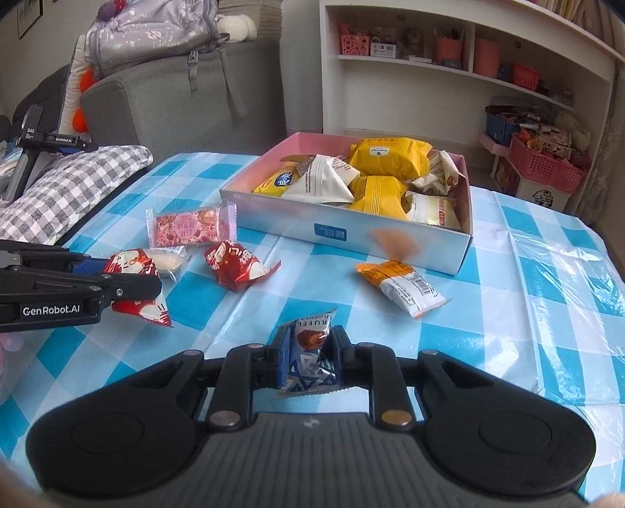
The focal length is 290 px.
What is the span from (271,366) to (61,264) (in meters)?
0.182

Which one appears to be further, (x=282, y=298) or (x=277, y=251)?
(x=277, y=251)

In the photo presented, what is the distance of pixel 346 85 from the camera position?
1055 mm

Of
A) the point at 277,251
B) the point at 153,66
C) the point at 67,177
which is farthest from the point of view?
the point at 153,66

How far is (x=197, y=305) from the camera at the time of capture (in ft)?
0.781

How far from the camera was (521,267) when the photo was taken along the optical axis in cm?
24.5

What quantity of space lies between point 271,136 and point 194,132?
0.485m

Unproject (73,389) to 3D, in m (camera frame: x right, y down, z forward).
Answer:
(-0.201, 0.104, 0.169)

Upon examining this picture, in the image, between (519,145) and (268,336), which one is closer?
(268,336)

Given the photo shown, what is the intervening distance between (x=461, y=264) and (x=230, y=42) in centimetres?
85.2

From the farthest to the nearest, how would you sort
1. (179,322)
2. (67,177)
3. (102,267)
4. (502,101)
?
1. (502,101)
2. (67,177)
3. (179,322)
4. (102,267)

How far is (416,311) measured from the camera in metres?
0.197

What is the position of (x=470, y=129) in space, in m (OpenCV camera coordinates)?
(0.707, -0.606, 1.038)

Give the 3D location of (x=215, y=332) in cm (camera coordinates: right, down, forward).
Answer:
(-7.5, 5.2, 21.8)

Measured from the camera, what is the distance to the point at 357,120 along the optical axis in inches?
45.95

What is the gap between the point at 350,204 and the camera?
279 millimetres

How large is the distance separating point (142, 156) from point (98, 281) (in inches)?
16.55

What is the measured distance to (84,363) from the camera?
188 mm

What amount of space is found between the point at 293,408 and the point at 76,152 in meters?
0.622

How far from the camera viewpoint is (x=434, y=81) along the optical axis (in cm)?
94.3

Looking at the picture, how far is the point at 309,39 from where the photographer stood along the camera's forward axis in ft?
2.986

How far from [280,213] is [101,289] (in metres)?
0.186
